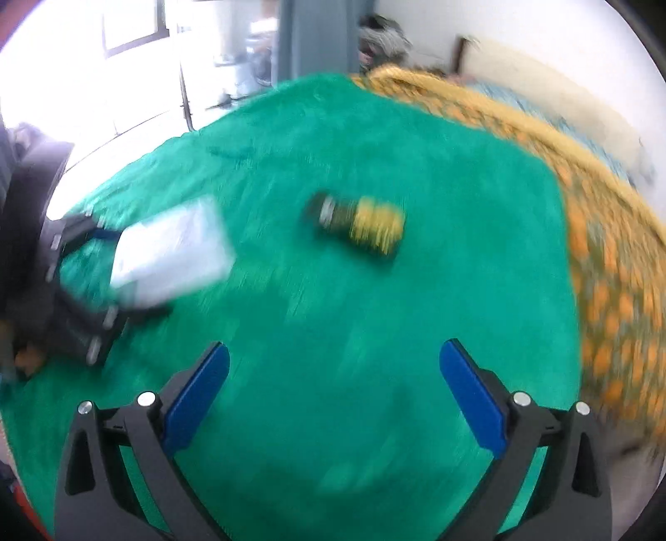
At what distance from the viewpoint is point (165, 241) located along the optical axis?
147mm

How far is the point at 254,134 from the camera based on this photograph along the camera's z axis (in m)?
0.34

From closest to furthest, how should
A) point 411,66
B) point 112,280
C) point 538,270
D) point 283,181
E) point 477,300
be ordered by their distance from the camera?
point 112,280 → point 477,300 → point 538,270 → point 283,181 → point 411,66

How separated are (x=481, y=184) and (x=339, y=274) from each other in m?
0.24

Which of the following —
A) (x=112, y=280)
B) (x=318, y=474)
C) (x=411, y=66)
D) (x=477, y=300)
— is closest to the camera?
(x=318, y=474)

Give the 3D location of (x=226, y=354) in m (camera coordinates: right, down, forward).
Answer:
(-0.048, 0.035, 0.104)

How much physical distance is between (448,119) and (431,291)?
19.24 inches

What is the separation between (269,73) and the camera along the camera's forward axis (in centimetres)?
177.3

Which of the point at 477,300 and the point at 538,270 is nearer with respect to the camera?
the point at 477,300

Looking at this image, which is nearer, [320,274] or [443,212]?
[320,274]

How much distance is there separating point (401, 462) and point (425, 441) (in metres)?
0.02

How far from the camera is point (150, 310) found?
0.13 meters

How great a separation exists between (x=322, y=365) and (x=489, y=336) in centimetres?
11.1

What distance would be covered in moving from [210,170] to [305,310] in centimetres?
22.8

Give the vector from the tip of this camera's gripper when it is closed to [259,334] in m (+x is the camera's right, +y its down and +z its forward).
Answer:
(-0.043, -0.002, 0.013)

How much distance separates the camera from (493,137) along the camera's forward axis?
0.41m

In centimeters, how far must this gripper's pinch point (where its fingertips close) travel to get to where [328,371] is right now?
1.5

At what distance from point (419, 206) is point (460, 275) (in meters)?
0.09

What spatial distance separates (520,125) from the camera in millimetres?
592

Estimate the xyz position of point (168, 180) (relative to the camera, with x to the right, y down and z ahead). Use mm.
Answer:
(-208, -121, 260)

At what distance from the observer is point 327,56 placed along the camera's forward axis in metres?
1.26

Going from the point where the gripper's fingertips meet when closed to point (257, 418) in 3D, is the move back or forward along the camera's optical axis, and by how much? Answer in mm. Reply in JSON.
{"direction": "back", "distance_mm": 19}

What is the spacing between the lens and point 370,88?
58.1 centimetres

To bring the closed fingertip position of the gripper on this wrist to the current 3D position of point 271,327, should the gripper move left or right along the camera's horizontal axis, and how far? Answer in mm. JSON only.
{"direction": "left", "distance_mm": 37}

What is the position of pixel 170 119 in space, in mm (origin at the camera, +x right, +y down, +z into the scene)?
(-1841, -1781, 2072)

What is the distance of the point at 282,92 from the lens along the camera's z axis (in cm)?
46.1

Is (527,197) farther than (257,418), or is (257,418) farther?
(527,197)
